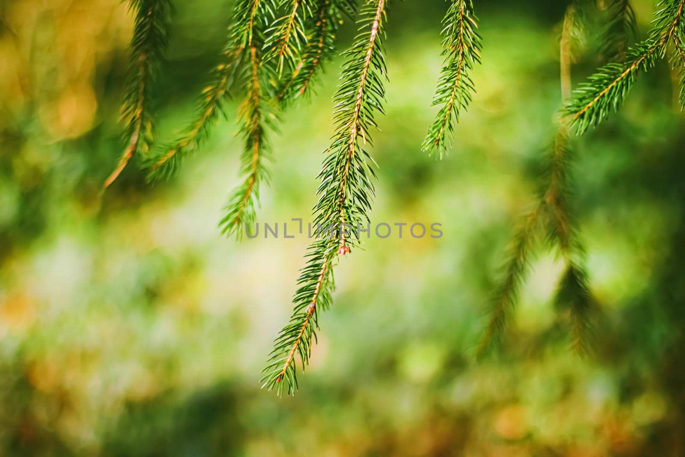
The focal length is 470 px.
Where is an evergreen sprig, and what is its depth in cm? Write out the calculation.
Location: (553, 226)
Edge pixels: (498, 341), (575, 7)
Size in the image = √((575 − 498)² + (341 − 7)²) = 343 px
Actual size ≈ 27.9 cm
Distance = focal length × actual size / size in the image = 470 × 27.9 / 343 = 38.2 cm
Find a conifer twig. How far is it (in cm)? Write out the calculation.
Location: (251, 151)
Edge pixels: (238, 237), (257, 49)
Size in the image = √((257 − 238)² + (237 − 49)²) = 189 px
Actual size ≈ 12.0 cm
Distance = focal length × actual size / size in the image = 470 × 12.0 / 189 = 29.8 cm
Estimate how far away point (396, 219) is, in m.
0.469
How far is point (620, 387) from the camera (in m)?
0.426
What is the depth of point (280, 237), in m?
0.470
